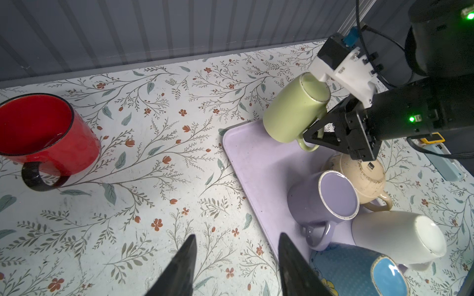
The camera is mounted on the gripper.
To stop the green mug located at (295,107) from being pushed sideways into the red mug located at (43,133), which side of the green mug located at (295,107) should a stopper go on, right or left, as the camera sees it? left
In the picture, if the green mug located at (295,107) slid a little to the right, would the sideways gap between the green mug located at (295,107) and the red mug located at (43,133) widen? yes
